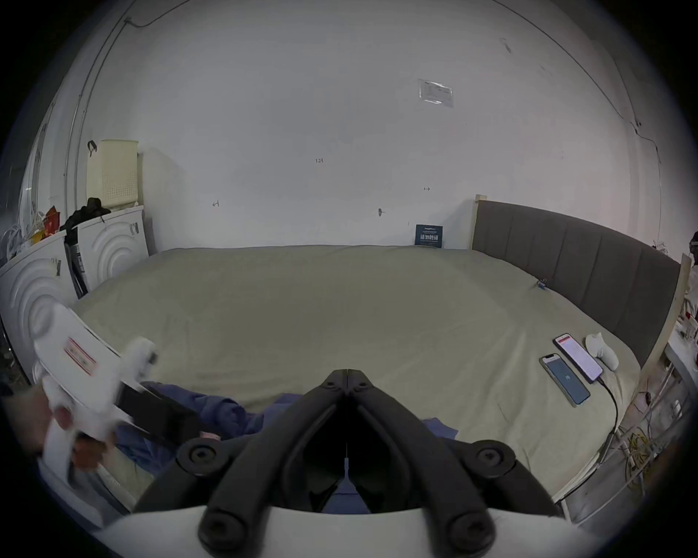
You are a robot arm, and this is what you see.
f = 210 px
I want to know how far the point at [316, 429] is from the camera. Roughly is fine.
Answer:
6 centimetres
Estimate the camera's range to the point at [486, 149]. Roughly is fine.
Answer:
96 centimetres
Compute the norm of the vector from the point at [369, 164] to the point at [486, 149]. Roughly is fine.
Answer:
78 centimetres
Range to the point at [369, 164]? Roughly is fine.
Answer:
101 centimetres
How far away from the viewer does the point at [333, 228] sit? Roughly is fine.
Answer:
113 centimetres
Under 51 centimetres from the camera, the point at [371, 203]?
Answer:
Nope
